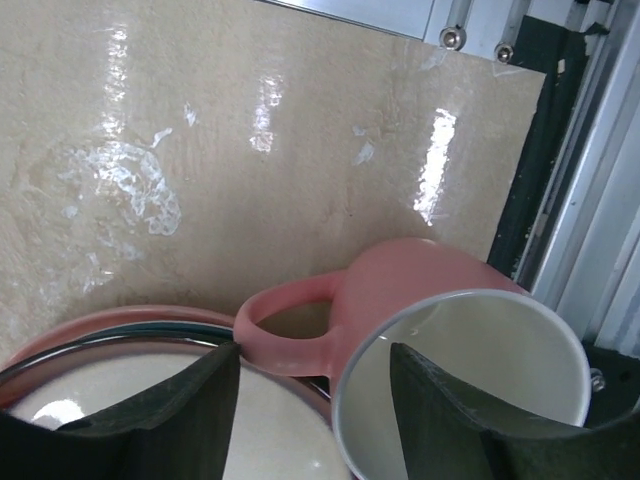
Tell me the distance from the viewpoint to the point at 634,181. About 22.5 centimetres from the camera.
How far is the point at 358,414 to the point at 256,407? Looks like 5.6 centimetres.
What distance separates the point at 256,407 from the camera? It's 18.9 centimetres away.
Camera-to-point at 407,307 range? Roughly 12.7 centimetres from the viewpoint.
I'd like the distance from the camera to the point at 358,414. About 15.3 centimetres from the camera.
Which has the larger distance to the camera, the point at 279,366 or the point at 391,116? The point at 391,116.
